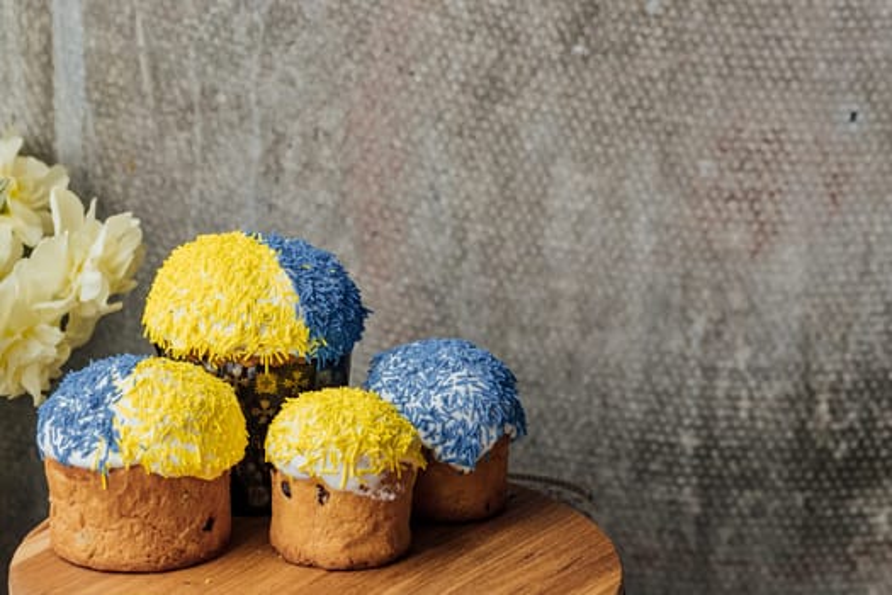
Distance from camera to the white flower at pixel 94,260: does it exceed 250 centimeters? Return a boolean.
false
If I'm looking through this camera, how far away is the baked cake crust at pixel 136,519?
86.2 centimeters
Let me know the depth of the blue sprinkle icing at pixel 451,396.
91.2 centimeters
Depth to the spot at 94,7, please.
115.9 centimeters
From where this photo was taken, how far away is the spot at 588,169?
111.2 centimeters
camera to the spot at 126,136 distance pls
117.4 centimeters
Tell me how far into the scene the spot at 274,24 sits, measured from the camera.
113.2 centimeters
Taking depth into account, what's the distance between the white flower at pixel 94,260 and the blue sprinkle icing at pixel 451,396?
24.5 centimeters
